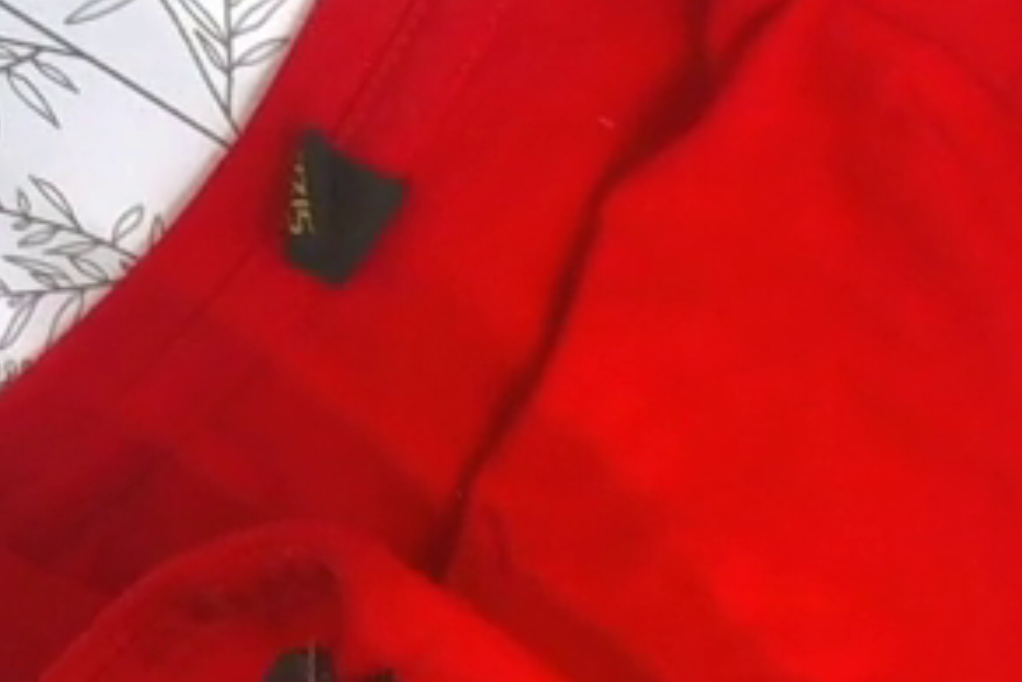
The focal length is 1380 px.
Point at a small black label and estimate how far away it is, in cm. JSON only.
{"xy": [348, 201], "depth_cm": 18.0}
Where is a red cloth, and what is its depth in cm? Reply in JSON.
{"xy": [883, 442], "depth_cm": 20.7}
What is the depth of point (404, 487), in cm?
20.5
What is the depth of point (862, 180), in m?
0.19
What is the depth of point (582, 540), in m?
0.21
